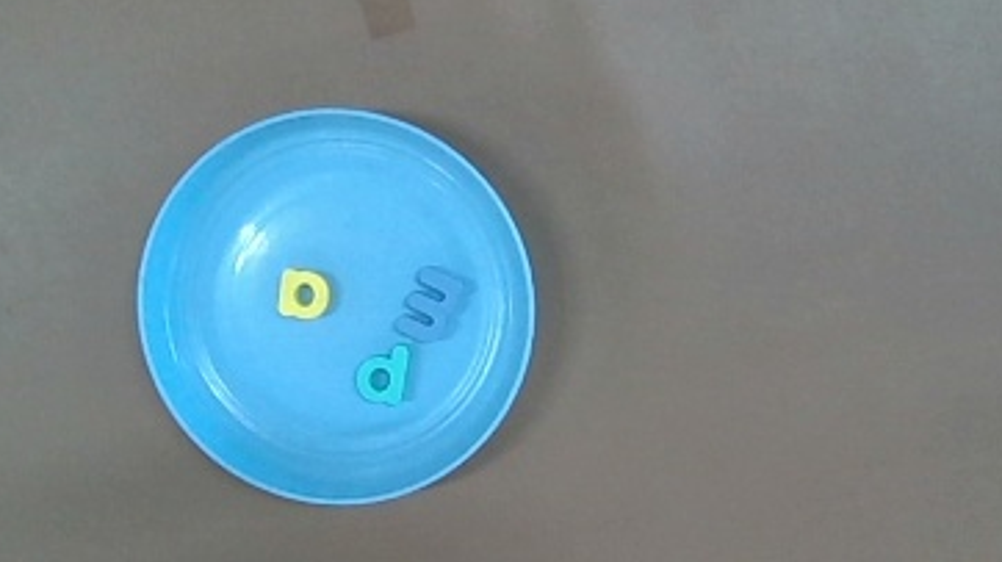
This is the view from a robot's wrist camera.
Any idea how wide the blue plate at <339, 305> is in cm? The real width of the blue plate at <339, 305> is roughly 19.6 cm.
